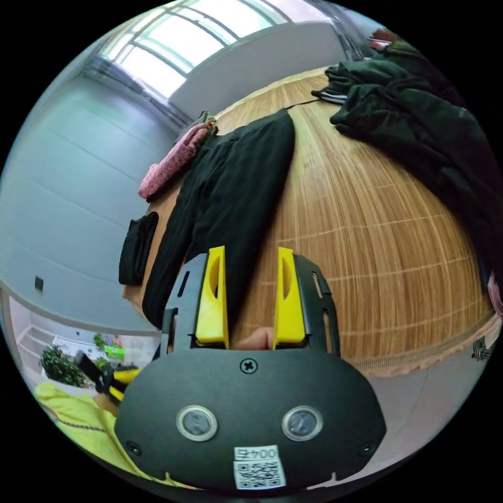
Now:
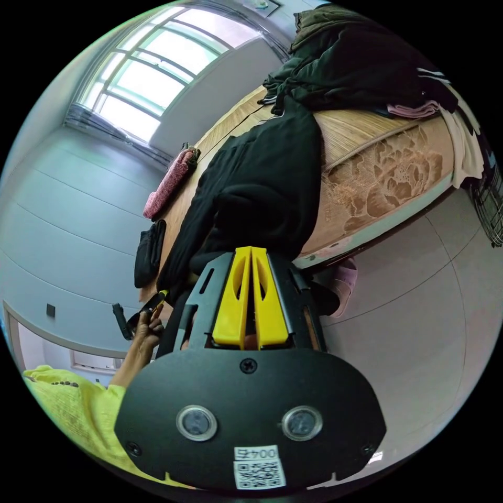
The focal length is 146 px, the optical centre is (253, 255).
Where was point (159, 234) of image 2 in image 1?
[148, 232]
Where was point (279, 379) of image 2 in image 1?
on the gripper
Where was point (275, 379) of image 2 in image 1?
on the gripper
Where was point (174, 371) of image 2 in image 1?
on the gripper
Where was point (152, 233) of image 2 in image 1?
[140, 230]
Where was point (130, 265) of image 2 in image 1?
[122, 238]
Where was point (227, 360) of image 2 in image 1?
on the gripper
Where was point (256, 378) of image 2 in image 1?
on the gripper
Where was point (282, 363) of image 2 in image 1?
on the gripper
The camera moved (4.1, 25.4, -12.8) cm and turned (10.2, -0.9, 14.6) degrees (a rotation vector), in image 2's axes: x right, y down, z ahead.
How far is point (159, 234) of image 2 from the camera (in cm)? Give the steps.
Match in image 1: (148, 232)
Lens distortion: too large to triangulate
Estimated depth ≈ 75.4 cm
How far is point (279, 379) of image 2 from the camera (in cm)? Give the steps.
Match in image 1: it moves with the camera, so can't triangulate
Estimated depth ≈ 4.0 cm
